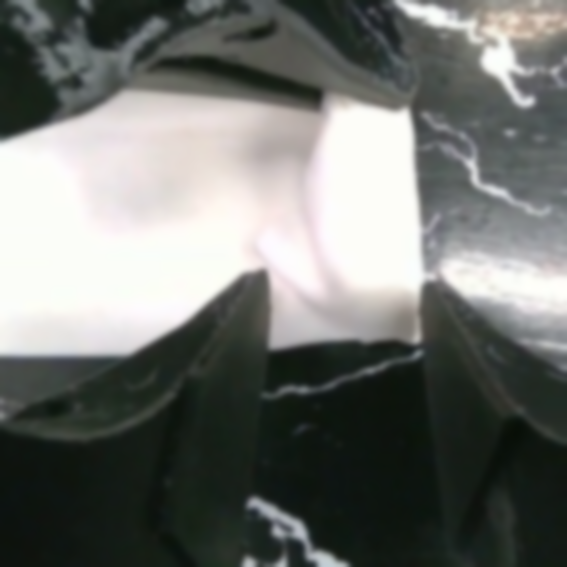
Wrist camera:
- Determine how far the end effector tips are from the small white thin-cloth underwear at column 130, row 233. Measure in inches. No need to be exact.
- ~3 inches.
